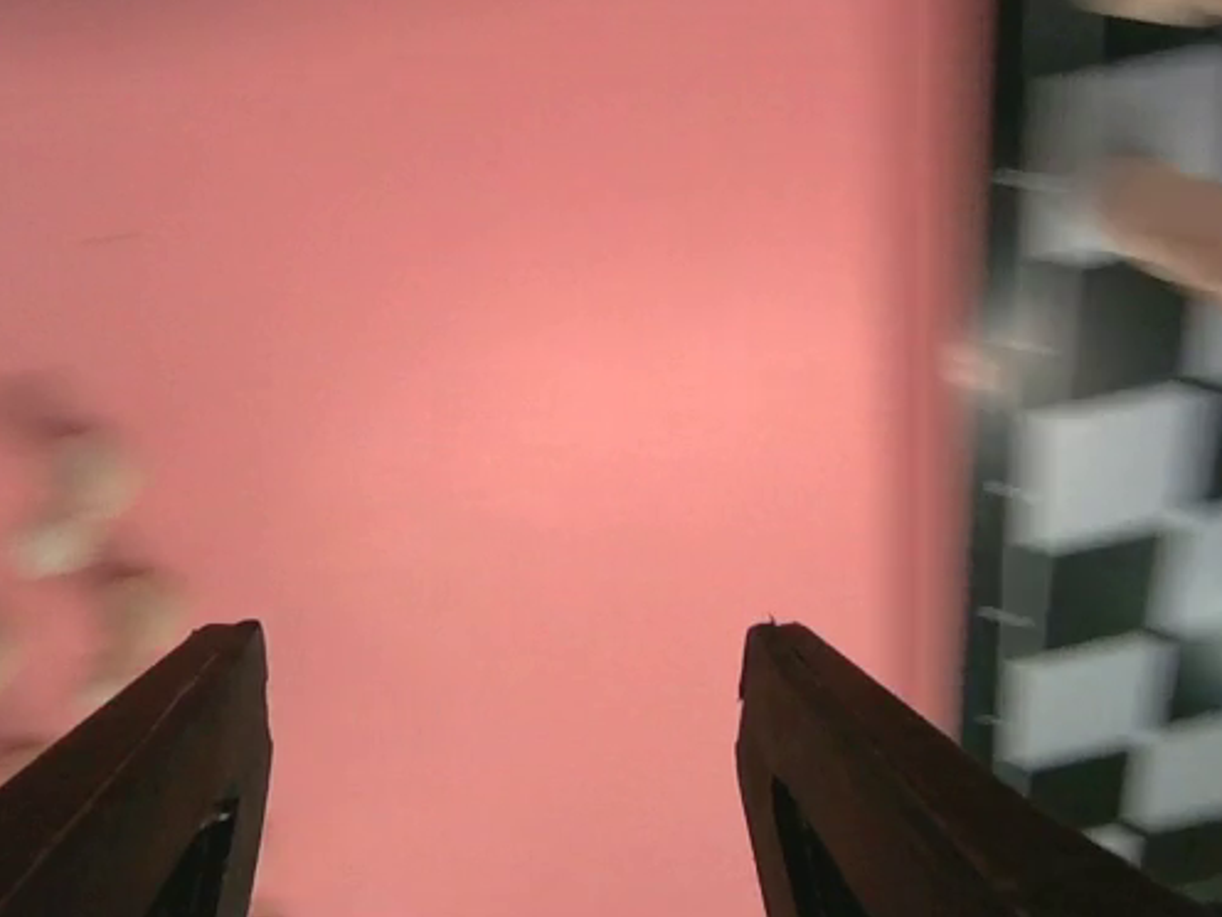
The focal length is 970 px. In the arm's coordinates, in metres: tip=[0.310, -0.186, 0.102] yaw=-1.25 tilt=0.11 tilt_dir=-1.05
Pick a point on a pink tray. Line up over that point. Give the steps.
Pink tray: at (457, 139)
Going straight down, the gripper lands at: (453, 332)
Error right in the image ≈ 0.002 m
Error up in the image ≈ 0.035 m
Image right, in the arm's axes = (cos(yaw), sin(yaw)) = (cos(-1.25), sin(-1.25)) = (0.315, -0.949)
Image up, in the arm's axes = (-sin(yaw), cos(yaw)) = (0.949, 0.315)
Move = error right × image right + error up × image up = 0.002 × (0.315, -0.949) + 0.035 × (0.949, 0.315) = (0.034, 0.009) m
New position = tip + move = (0.310, -0.186) + (0.034, 0.009) = (0.344, -0.177) m
Distance to move = √(0.034² + 0.009²) = 0.035 m
Lined up to begin with (within 0.02 m)? 0.035 ≥ 0.02, so no
